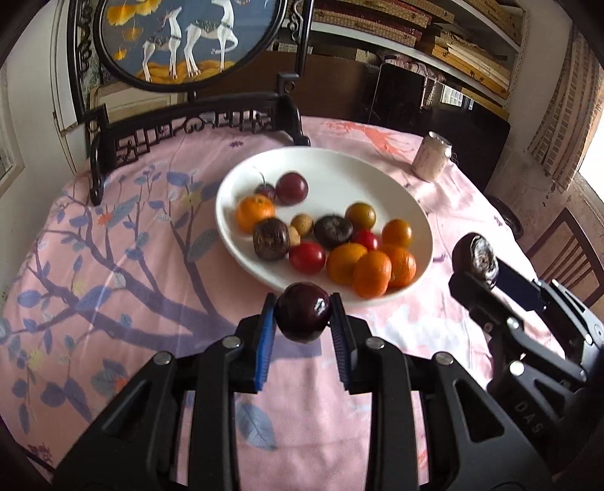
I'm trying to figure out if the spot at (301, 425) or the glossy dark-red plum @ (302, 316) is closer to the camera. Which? the glossy dark-red plum @ (302, 316)
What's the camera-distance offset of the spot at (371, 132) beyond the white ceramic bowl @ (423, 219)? 25.8 centimetres
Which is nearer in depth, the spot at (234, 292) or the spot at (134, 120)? the spot at (234, 292)
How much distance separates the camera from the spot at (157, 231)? 23.3 centimetres
